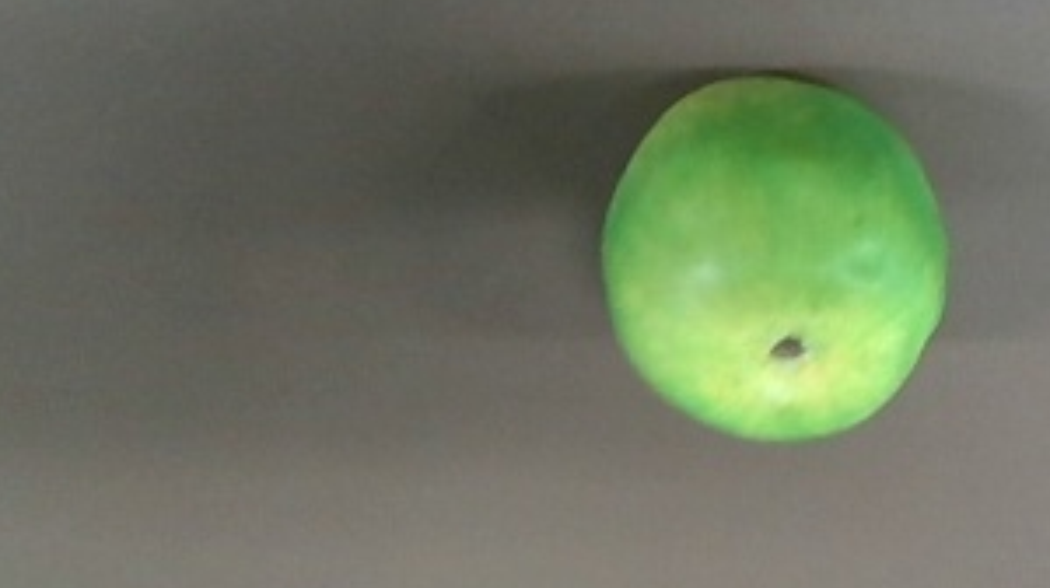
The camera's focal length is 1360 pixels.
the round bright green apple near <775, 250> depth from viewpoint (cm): 28.7
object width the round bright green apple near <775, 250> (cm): 7.7
